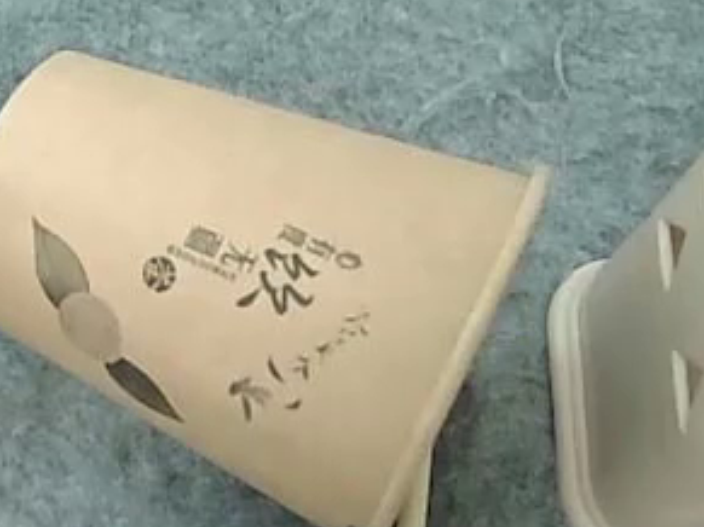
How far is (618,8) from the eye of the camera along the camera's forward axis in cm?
28.9

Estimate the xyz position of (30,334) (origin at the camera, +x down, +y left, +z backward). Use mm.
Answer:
(12, 55, -183)

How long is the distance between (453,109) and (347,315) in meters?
0.114

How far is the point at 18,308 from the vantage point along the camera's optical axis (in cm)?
17.9

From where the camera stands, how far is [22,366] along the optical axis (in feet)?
0.687

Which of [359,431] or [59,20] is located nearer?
[359,431]

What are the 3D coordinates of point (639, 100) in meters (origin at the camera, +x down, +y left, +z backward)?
(-0.038, -0.067, -0.276)

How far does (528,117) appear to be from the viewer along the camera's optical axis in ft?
0.874

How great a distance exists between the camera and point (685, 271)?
19.5 centimetres

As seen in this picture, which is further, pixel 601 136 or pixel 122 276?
pixel 601 136

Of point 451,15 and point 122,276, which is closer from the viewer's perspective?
point 122,276

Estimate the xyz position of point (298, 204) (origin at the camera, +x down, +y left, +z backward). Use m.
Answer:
(-0.009, 0.008, -0.167)

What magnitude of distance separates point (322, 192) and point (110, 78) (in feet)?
0.149

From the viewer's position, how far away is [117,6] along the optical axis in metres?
0.258

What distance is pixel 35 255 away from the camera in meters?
0.173

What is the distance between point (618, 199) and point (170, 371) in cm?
13.0

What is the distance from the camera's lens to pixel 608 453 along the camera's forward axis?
0.212 metres

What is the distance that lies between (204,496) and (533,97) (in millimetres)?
126

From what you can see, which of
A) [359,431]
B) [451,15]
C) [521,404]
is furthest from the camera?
[451,15]

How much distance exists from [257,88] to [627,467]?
0.117 m

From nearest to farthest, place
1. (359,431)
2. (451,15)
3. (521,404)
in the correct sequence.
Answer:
(359,431)
(521,404)
(451,15)

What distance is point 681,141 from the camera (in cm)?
27.2

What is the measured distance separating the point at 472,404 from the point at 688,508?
50 millimetres
